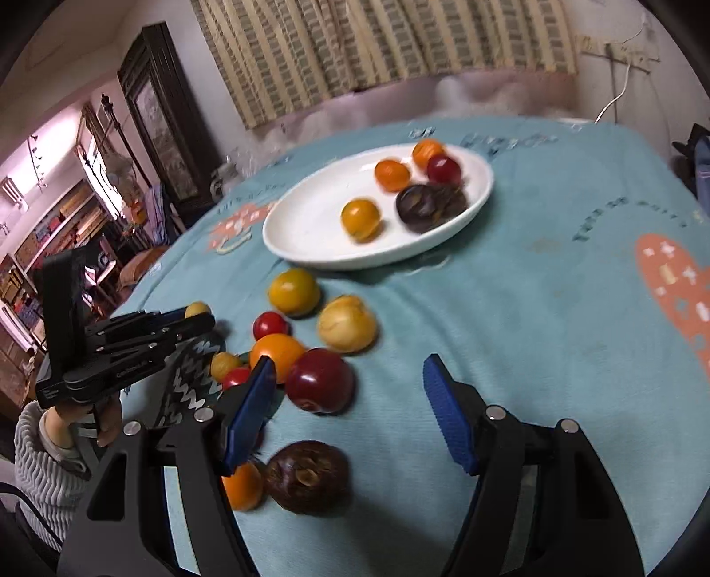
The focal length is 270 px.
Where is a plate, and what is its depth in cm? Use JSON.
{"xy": [304, 231], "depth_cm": 31.1}
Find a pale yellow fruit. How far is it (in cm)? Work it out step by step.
Position in the image: (346, 323)
Edge pixels: (328, 303), (364, 348)
Apparent size = sqrt((364 - 328)^2 + (348 - 303)^2) = 58 px
Real size ≈ 3.7 cm
Distance = focal length * real size / apparent size = 270 * 3.7 / 58 = 17.2 cm
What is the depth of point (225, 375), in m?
0.18
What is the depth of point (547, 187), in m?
0.22
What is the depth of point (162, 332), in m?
0.17
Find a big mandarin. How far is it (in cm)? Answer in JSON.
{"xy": [393, 175], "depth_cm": 29.5}
